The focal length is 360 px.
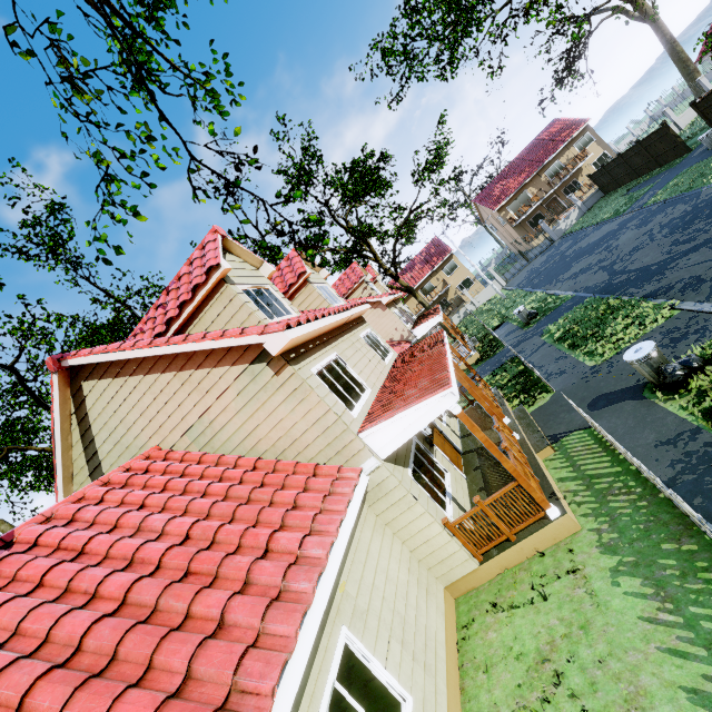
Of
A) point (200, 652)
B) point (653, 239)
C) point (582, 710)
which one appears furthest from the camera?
point (653, 239)

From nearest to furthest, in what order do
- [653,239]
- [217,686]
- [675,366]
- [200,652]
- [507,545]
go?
[217,686] < [200,652] < [507,545] < [675,366] < [653,239]

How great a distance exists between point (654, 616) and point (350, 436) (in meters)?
4.96

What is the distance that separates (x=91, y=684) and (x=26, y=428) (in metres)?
36.1

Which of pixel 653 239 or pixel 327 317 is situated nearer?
pixel 327 317

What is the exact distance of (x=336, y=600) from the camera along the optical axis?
16.7ft

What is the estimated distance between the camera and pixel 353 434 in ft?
22.9

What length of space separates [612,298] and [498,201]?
1427 inches

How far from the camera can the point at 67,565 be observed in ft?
15.2

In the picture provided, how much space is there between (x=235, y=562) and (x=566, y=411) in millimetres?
9191

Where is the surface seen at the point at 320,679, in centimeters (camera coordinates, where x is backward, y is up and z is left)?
(-416, -377, 41)

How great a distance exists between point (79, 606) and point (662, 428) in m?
9.72

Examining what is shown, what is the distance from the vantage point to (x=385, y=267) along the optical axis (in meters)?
36.0

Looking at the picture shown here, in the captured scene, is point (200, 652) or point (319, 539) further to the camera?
point (319, 539)

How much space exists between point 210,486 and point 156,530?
1.15 metres

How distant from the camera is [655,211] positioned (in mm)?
18703

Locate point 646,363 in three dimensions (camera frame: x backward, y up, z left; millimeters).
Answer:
(-7668, -156, -6266)

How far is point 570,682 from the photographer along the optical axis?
4.66m

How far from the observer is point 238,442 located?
24.9 ft

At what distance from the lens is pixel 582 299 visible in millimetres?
16422

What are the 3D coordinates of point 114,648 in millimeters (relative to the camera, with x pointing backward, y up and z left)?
(-3584, -2940, 2436)

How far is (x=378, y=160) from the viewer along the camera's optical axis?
1252 inches

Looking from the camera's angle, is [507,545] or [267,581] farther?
[507,545]
